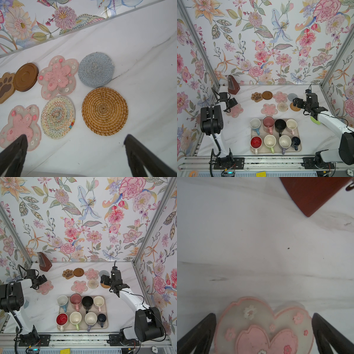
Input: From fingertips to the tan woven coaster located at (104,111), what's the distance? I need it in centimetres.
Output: 16.1 centimetres
